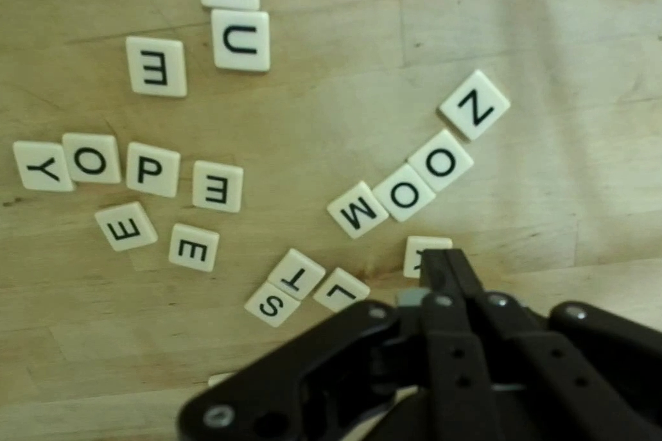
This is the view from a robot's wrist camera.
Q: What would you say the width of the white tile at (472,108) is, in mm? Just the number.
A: 19
